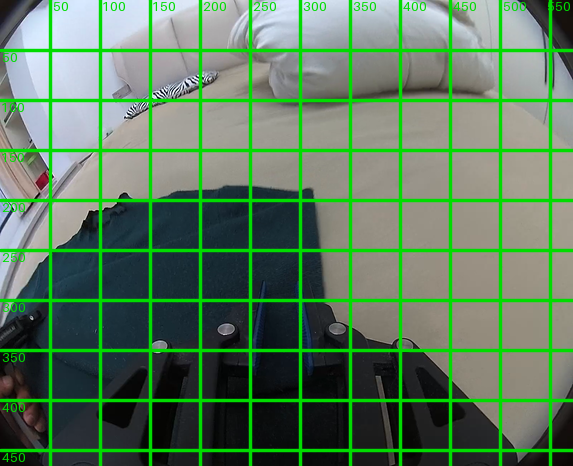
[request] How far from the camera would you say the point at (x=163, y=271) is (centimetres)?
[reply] 18.7
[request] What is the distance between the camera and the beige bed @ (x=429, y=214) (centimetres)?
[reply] 17.5
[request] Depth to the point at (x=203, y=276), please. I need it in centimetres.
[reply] 17.6
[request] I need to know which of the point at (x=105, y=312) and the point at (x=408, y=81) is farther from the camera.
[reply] point at (x=408, y=81)
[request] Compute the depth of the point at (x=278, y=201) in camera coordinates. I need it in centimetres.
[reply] 21.5
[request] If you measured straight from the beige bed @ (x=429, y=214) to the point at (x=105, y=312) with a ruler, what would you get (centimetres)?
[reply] 33.8
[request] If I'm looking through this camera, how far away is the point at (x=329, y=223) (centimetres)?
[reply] 19.5
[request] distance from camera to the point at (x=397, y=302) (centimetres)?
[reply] 13.7
